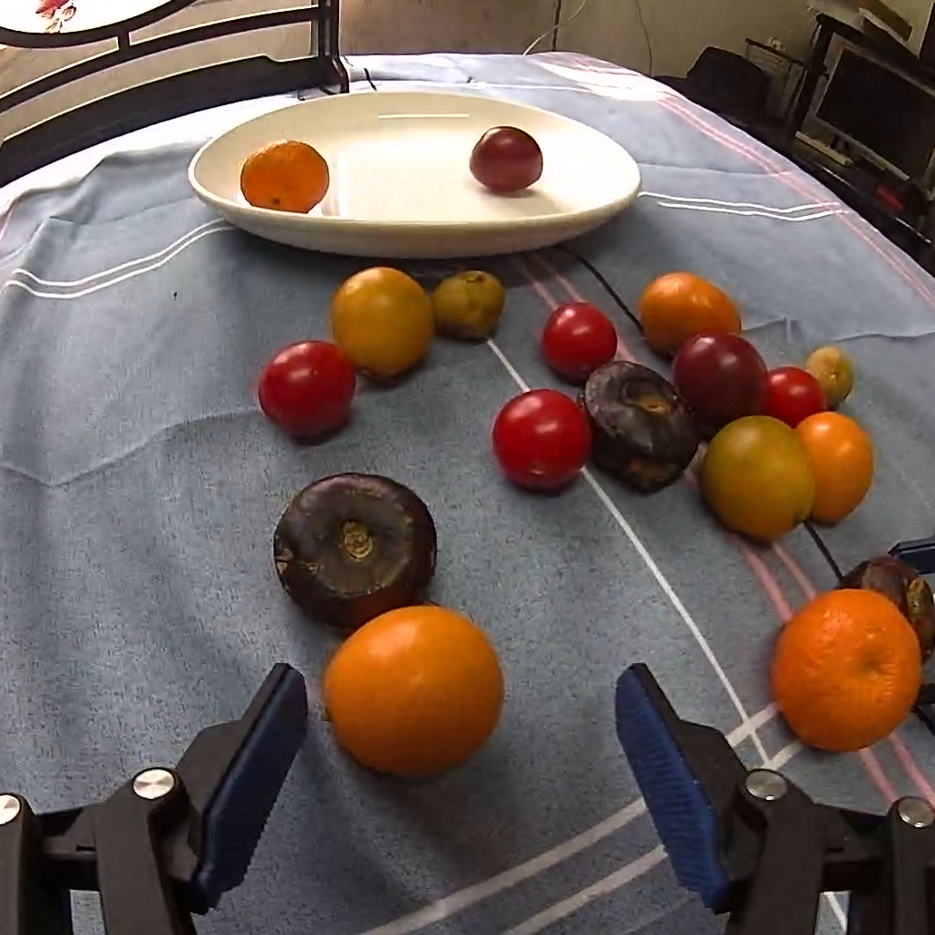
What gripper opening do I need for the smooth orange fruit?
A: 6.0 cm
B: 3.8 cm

B

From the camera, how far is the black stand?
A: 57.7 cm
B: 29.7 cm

B

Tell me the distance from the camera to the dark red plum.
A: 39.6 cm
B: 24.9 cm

B

